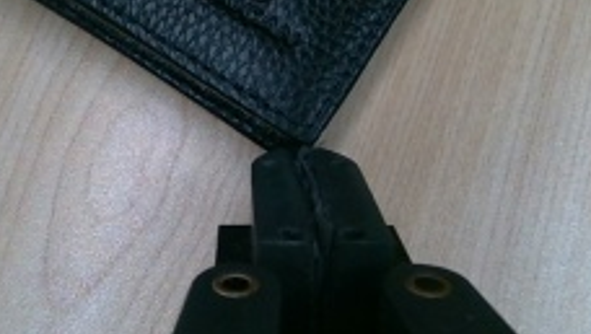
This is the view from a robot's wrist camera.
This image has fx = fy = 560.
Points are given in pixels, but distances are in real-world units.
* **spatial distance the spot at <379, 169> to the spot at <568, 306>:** 47 mm.
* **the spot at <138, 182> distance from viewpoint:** 112 mm.
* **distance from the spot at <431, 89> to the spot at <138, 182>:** 65 mm.
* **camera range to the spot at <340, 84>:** 105 mm.
